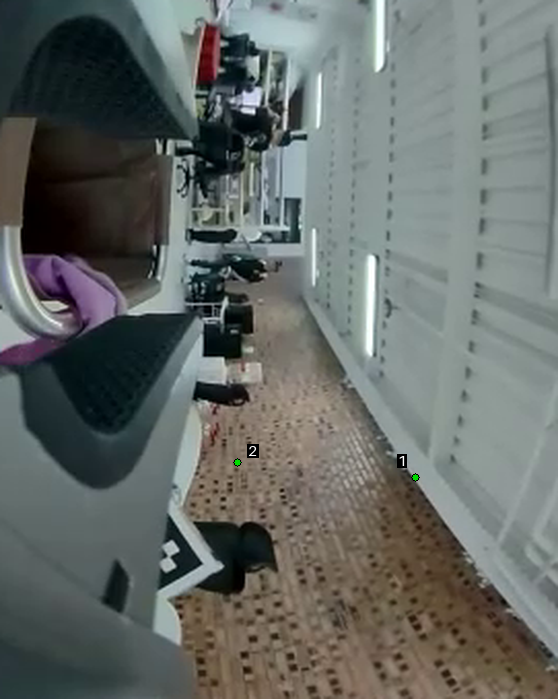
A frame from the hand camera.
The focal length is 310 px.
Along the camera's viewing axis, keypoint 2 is 361 cm out.
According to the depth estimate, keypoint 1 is 314 cm from the camera.
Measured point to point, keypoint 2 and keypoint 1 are 185 cm apart.
